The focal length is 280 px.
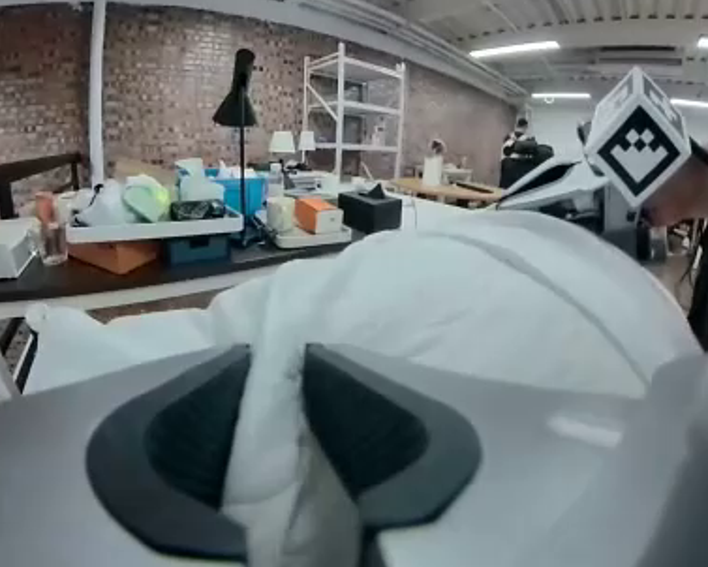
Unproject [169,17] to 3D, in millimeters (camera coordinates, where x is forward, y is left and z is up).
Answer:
(1414, 1493, 2301)

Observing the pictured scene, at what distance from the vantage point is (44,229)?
0.42 m

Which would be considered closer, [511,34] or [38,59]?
[38,59]

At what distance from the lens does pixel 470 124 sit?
4.95 m

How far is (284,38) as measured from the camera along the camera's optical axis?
2.20 meters

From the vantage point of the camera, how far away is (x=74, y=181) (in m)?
1.42

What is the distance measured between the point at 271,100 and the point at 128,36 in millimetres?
1547

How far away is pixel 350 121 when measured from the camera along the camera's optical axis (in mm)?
3184

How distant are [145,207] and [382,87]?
382.9cm

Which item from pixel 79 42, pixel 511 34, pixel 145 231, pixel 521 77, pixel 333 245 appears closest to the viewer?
pixel 145 231

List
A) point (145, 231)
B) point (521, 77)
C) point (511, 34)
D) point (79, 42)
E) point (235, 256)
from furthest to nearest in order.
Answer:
point (521, 77) > point (511, 34) > point (79, 42) > point (235, 256) > point (145, 231)

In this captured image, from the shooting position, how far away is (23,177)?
2.021ft

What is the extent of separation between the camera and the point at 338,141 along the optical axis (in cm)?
246.3

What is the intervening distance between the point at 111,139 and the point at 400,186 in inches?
98.31

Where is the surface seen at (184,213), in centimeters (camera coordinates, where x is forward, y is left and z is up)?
(53.2, 36.4, 14.3)

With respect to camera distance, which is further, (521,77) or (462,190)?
(521,77)

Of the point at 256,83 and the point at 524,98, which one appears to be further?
the point at 524,98

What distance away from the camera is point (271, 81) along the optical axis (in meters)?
2.33

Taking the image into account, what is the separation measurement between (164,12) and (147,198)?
2.60 m

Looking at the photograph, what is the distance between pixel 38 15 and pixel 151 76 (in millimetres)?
1209

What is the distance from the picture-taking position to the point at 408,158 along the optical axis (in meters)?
4.08

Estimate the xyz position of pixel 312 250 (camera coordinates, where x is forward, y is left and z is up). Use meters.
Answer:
(0.739, 0.105, 0.084)

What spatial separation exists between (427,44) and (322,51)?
1.70 meters
